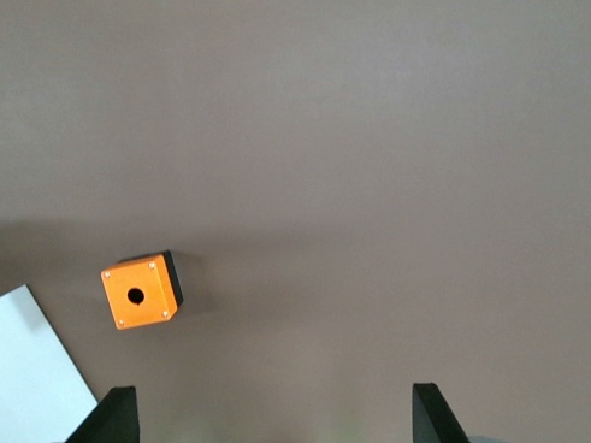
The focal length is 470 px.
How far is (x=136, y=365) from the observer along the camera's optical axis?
66.5cm

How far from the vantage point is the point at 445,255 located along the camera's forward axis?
618mm

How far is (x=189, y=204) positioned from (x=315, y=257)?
0.182 meters

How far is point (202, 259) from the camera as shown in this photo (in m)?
0.634

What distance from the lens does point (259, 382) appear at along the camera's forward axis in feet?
2.171

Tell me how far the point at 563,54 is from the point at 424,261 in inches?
12.27

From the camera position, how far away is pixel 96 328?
658 mm

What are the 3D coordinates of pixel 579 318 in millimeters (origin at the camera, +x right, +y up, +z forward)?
(389, -133, 624)

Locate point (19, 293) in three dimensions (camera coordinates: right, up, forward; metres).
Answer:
(-0.367, -0.096, 0.624)

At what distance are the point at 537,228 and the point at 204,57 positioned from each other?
1.594 feet

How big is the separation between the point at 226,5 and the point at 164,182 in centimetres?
23.7

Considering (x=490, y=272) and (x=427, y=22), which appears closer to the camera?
(x=427, y=22)

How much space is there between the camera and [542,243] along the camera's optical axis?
1.998 ft

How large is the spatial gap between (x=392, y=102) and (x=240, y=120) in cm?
19.6

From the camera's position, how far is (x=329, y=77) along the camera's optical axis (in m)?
0.585

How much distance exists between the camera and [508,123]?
0.584 meters

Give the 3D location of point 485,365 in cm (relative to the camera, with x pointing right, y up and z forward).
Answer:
(26.6, -20.1, 64.2)

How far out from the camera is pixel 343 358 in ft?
2.132

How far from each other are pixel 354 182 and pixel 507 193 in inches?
7.88

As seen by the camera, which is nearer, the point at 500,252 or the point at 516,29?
the point at 516,29
